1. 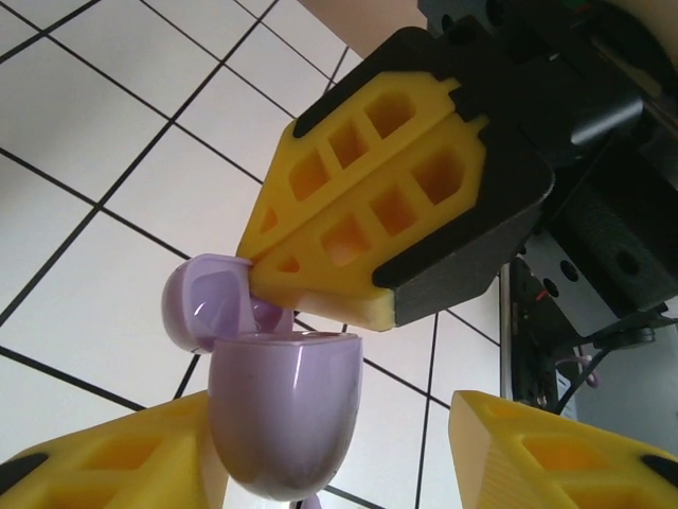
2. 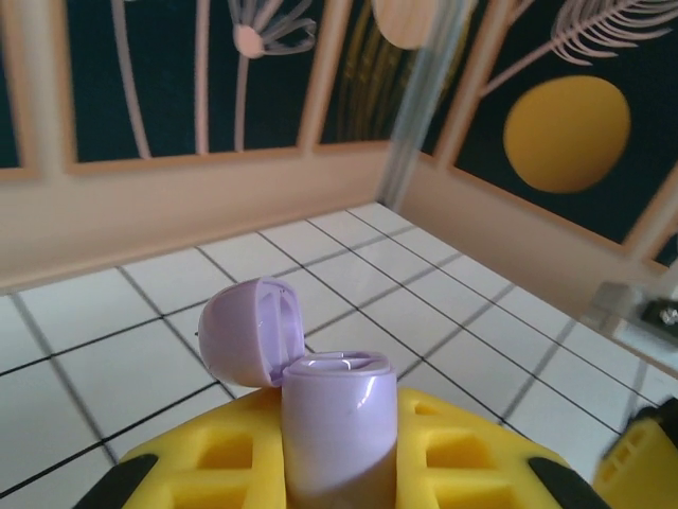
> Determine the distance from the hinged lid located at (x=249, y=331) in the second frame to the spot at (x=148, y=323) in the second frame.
38.4 cm
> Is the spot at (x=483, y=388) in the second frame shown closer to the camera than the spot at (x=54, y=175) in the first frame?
no
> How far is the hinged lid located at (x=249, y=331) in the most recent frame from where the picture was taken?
7.4 cm
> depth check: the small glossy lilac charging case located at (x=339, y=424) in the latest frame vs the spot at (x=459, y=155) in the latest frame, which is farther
the spot at (x=459, y=155) in the latest frame
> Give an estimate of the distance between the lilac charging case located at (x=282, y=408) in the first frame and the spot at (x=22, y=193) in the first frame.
25.8 cm
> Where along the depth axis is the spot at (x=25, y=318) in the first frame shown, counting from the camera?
22.2 cm
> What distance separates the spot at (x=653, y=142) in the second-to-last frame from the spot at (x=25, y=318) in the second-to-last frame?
27.4 cm
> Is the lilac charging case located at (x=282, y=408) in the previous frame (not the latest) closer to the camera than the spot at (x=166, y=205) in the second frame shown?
yes
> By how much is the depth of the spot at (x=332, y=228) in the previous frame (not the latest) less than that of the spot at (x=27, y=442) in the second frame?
19.8 cm
